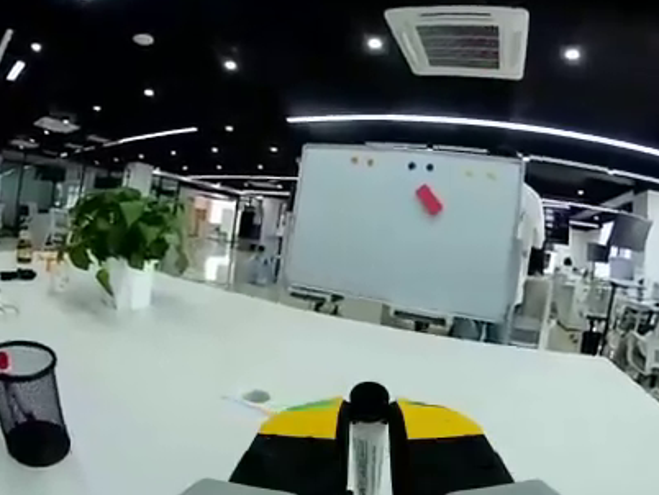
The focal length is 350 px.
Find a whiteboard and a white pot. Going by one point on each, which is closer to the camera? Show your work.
Whiteboard: at (368, 241), depth ≈ 133.3 cm
White pot: at (130, 282), depth ≈ 71.3 cm
Compare the depths: 71.3 < 133.3
Closer to the camera: white pot
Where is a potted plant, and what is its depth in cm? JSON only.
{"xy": [127, 231], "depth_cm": 64.7}
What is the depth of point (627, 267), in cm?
283.2
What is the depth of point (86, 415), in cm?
27.9
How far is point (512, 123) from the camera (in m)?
3.674
